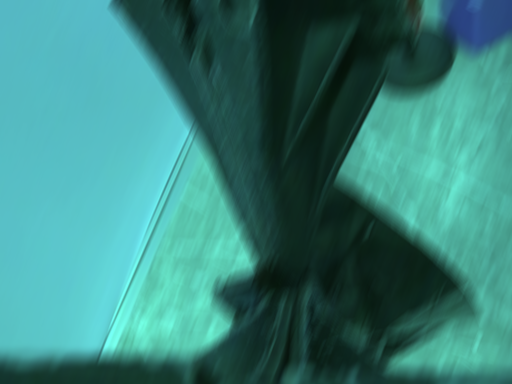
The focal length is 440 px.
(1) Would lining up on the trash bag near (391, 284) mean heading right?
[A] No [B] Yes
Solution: B
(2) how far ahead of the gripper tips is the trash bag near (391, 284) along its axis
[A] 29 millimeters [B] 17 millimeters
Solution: B
